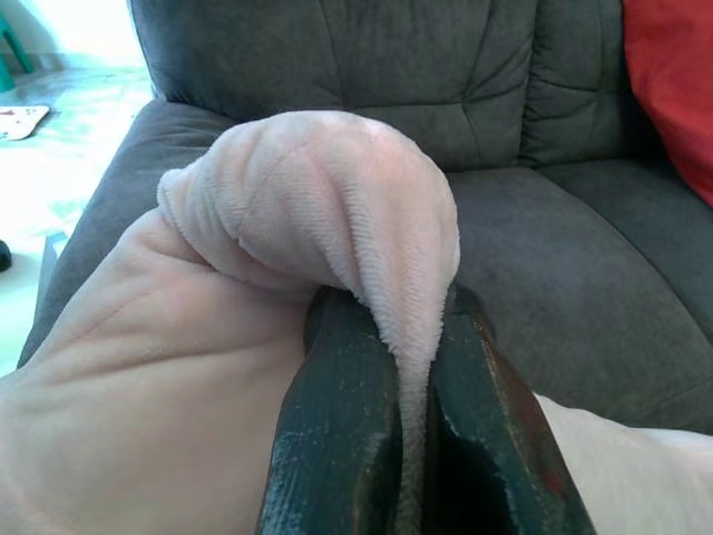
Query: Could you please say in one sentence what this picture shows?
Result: A dark gripper is pinching a soft, pale pink cloth in front of a dark grey sofa, with something red at the upper right.
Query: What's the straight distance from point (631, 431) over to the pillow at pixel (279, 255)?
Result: roughly 13.7 centimeters
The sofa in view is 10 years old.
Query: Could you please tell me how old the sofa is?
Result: 10 years old
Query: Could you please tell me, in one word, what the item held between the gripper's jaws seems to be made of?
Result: Fabric
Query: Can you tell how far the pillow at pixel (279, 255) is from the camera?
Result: roughly 8.7 centimeters
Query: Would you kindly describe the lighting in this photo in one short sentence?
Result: The upper left is very bright and washed out, while the rest is more moderately lit.
